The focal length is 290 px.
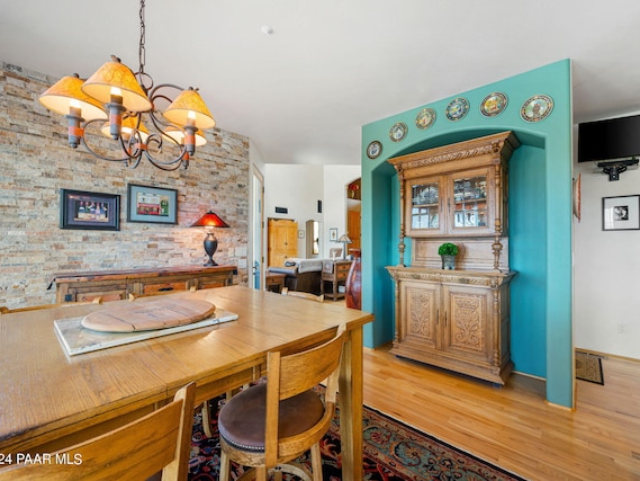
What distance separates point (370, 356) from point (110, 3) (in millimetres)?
3556

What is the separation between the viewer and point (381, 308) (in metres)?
3.53

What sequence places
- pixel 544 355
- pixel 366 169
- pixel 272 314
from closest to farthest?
pixel 272 314, pixel 544 355, pixel 366 169

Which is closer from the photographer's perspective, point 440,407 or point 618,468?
point 618,468

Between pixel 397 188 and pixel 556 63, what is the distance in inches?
74.1

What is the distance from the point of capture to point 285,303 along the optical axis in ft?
5.85

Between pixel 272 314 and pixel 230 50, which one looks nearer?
pixel 272 314

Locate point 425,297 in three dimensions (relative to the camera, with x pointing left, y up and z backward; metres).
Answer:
(-1.07, -0.58, -2.89)

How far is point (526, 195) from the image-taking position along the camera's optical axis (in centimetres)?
277

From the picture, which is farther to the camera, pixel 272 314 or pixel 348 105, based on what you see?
pixel 348 105

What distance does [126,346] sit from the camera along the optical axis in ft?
3.50

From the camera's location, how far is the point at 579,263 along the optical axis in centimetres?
328

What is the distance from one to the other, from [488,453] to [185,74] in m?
3.61

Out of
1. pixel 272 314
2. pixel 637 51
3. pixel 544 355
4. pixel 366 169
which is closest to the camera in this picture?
pixel 272 314

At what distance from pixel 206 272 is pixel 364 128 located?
251cm

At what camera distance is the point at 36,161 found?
107 inches

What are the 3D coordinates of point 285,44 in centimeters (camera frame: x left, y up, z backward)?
(25, 144, -216)

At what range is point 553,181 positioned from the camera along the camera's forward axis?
2.21 m

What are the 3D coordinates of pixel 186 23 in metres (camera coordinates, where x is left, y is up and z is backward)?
(0.89, 1.45, -1.98)

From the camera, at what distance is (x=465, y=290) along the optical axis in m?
2.64

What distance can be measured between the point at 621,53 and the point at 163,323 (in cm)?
346

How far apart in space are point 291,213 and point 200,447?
29.0ft

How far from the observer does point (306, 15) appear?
1878 mm
